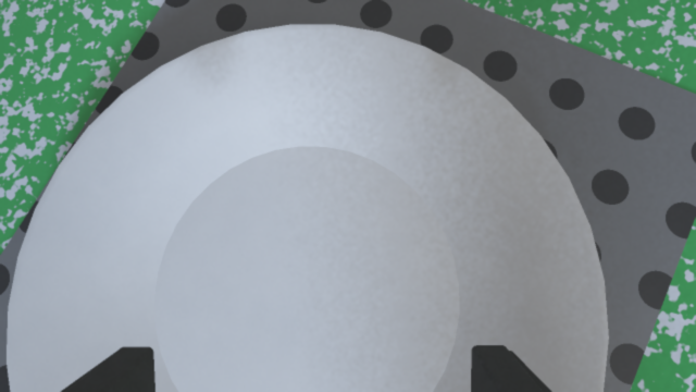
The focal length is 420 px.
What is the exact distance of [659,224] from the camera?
0.178m

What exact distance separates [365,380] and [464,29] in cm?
16.5

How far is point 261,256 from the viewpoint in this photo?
182mm

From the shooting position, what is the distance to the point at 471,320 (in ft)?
0.558

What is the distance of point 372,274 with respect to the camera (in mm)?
178

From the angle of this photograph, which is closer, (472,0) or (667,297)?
(667,297)

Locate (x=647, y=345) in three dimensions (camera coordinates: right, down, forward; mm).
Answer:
(122, 61, 171)

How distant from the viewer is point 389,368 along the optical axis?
17.0cm

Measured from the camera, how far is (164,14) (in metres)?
0.214

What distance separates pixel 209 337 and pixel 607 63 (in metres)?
0.216

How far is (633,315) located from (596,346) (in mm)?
37

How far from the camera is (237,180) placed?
0.190m

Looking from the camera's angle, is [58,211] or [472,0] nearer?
[58,211]

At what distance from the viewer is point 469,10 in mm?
204

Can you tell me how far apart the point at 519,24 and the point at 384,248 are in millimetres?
126

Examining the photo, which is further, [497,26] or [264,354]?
[497,26]

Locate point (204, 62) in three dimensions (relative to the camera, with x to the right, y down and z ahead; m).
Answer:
(-0.062, -0.058, 0.182)
